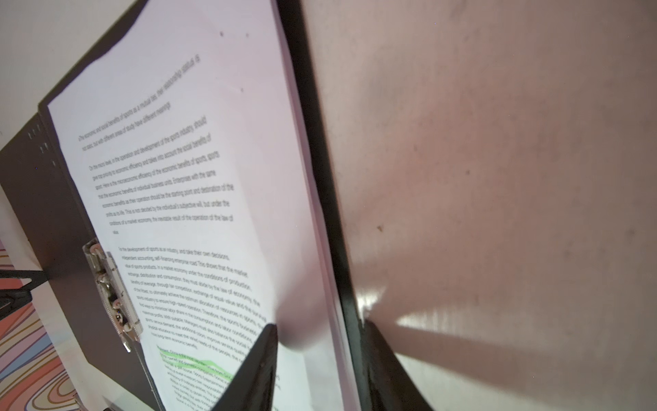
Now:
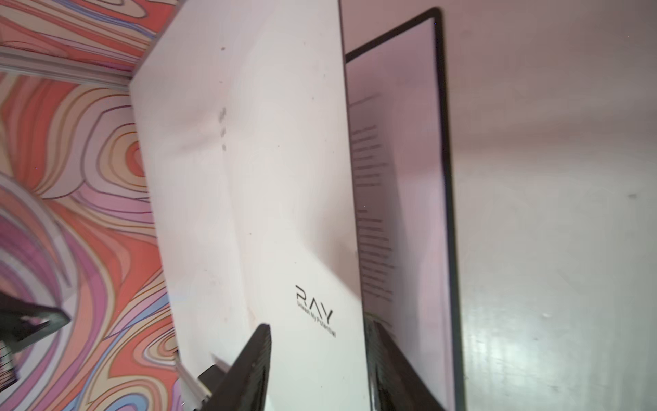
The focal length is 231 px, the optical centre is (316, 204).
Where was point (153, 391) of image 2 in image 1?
out of view
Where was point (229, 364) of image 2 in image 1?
[118, 407]
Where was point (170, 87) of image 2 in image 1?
out of view
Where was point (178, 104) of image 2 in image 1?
out of view
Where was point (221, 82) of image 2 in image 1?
out of view
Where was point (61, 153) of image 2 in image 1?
out of view
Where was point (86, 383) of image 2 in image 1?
out of view
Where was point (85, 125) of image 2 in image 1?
out of view
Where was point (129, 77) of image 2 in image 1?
out of view
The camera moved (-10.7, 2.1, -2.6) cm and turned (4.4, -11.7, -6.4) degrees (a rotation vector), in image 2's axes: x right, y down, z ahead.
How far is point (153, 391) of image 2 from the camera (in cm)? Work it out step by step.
In image 1: out of view, so can't triangulate
Depth by eye ≈ 65.8 cm
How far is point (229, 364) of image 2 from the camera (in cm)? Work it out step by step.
In image 1: (118, 407)
Lens distortion: small, but non-square pixels can throw off triangulation
Depth by eye ≈ 42.3 cm
